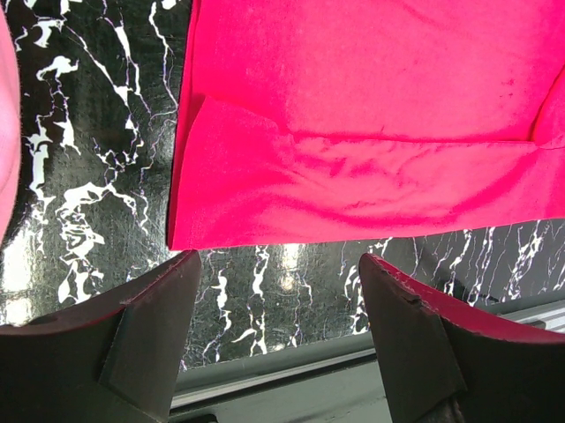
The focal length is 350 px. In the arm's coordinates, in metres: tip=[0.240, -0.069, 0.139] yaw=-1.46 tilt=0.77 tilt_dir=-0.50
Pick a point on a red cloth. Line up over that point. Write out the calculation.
Red cloth: pixel (362, 119)
Spot straight below the gripper: (201, 202)
Gap right in the image ~ 0.153 m
Gap up in the image ~ 0.061 m
Image right, in the arm's axes = (cos(yaw), sin(yaw)) = (cos(-1.46), sin(-1.46)) = (0.111, -0.994)
Image up, in the arm's axes = (-sin(yaw), cos(yaw)) = (0.994, 0.111)
Move = gap right * image right + gap up * image up = 0.153 * (0.111, -0.994) + 0.061 * (0.994, 0.111) = (0.078, -0.145) m
Target = tip + move = (0.240, -0.069) + (0.078, -0.145) = (0.318, -0.214) m
Length of the move = sqrt(0.078**2 + (-0.145)**2) = 0.165 m
Already lined up (within 0.02 m)? 0.165 >= 0.02, so no
